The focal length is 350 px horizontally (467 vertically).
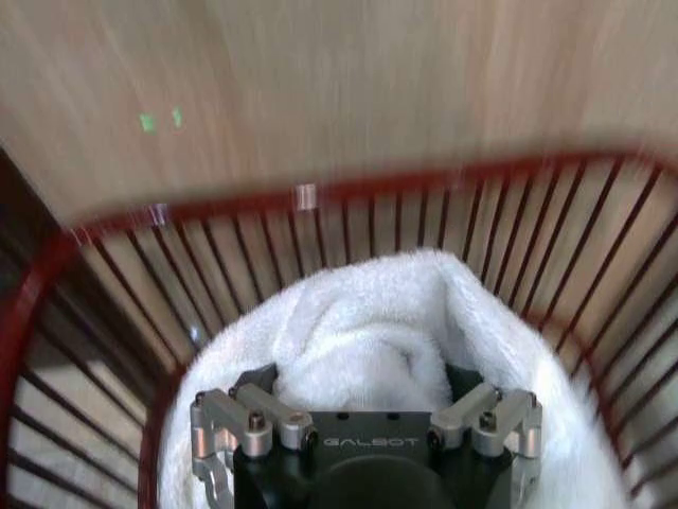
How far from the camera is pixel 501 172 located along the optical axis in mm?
225

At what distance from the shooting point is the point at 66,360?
0.234 m

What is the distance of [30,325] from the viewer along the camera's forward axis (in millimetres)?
214

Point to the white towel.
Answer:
[360,330]

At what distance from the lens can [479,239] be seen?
0.264 m

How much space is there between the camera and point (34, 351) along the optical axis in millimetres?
214

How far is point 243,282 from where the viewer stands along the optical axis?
0.924ft

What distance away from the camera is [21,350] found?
207 mm

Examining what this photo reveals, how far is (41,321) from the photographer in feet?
0.720
